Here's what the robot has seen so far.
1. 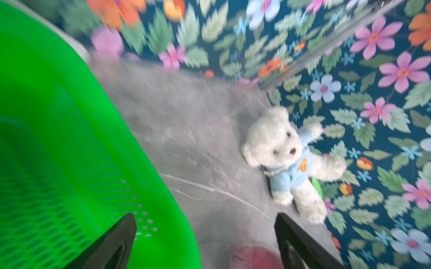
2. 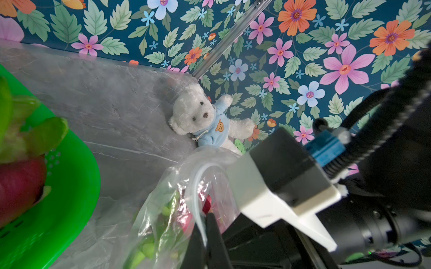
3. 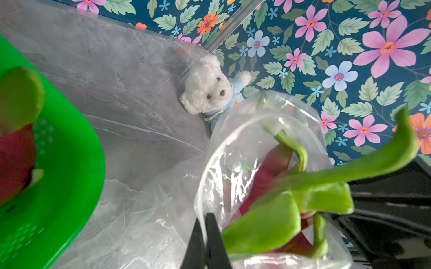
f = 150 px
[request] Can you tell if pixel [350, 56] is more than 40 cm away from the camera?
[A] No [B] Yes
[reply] B
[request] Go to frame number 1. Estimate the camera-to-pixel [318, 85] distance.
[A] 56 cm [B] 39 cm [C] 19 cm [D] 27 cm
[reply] A
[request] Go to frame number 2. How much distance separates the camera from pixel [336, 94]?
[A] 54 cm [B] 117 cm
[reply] A
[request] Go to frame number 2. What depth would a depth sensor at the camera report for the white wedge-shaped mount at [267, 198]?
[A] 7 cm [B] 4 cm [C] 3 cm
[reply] A
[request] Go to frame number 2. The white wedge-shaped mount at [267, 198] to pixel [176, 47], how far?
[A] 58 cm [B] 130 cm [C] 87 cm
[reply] A
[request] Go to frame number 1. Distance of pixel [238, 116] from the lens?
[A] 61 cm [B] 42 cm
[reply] B
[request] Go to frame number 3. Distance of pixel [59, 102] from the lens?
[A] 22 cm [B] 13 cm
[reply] B
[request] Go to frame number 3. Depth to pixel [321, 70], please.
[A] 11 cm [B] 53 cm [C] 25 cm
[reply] B
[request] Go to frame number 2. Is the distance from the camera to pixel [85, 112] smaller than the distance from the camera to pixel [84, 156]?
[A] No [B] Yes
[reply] A
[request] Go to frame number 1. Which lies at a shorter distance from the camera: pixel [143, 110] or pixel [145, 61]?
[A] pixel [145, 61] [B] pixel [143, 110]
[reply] B
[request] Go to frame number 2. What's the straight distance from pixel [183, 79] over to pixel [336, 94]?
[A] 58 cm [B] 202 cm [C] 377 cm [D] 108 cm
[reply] A
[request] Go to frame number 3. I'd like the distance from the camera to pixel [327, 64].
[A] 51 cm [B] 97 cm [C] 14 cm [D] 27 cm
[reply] A
